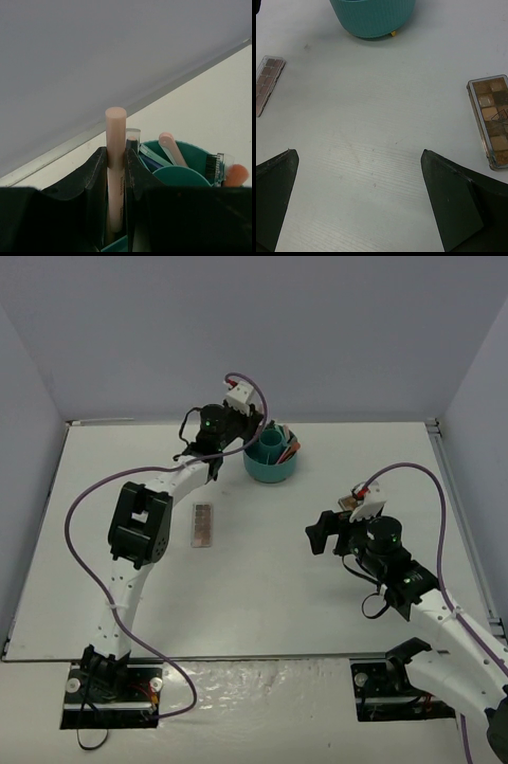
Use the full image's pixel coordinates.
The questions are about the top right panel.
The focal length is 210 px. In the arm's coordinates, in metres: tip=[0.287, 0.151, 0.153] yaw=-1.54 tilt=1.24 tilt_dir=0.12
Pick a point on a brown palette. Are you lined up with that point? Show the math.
Brown palette: pixel (499, 122)
Going straight down, the gripper lands at: (387, 179)
Error right in the image ~ 0.153 m
Error up in the image ~ 0.069 m
Image right, in the arm's axes = (cos(yaw), sin(yaw)) = (cos(-1.54), sin(-1.54)) = (0.031, -1.000)
Image up, in the arm's axes = (-sin(yaw), cos(yaw)) = (1.000, 0.031)
Move = error right * image right + error up * image up = 0.153 * (0.031, -1.000) + 0.069 * (1.000, 0.031) = (0.074, -0.151) m
New position = tip + move = (0.287, 0.151) + (0.074, -0.151) = (0.361, 0.000) m
Distance to move = sqrt(0.074**2 + (-0.151)**2) = 0.168 m
Lined up (within 0.02 m)? 0.168 >= 0.02, so no
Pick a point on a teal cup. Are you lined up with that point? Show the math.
Teal cup: pixel (372, 18)
Going straight down, the gripper lands at: (387, 179)
Error right in the image ~ -0.005 m
Error up in the image ~ 0.240 m
Image right, in the arm's axes = (cos(yaw), sin(yaw)) = (cos(-1.54), sin(-1.54)) = (0.031, -1.000)
Image up, in the arm's axes = (-sin(yaw), cos(yaw)) = (1.000, 0.031)
Move = error right * image right + error up * image up = -0.005 * (0.031, -1.000) + 0.240 * (1.000, 0.031) = (0.240, 0.012) m
New position = tip + move = (0.287, 0.151) + (0.240, 0.012) = (0.527, 0.163) m
Distance to move = sqrt(0.240**2 + 0.012**2) = 0.240 m
Lined up (within 0.02 m)? 0.240 >= 0.02, so no
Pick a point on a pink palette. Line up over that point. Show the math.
Pink palette: pixel (261, 93)
Going straight down, the gripper lands at: (387, 179)
Error right in the image ~ -0.236 m
Error up in the image ~ 0.169 m
Image right, in the arm's axes = (cos(yaw), sin(yaw)) = (cos(-1.54), sin(-1.54)) = (0.031, -1.000)
Image up, in the arm's axes = (-sin(yaw), cos(yaw)) = (1.000, 0.031)
Move = error right * image right + error up * image up = -0.236 * (0.031, -1.000) + 0.169 * (1.000, 0.031) = (0.162, 0.241) m
New position = tip + move = (0.287, 0.151) + (0.162, 0.241) = (0.449, 0.392) m
Distance to move = sqrt(0.162**2 + 0.241**2) = 0.290 m
Already lined up (within 0.02 m)? 0.290 >= 0.02, so no
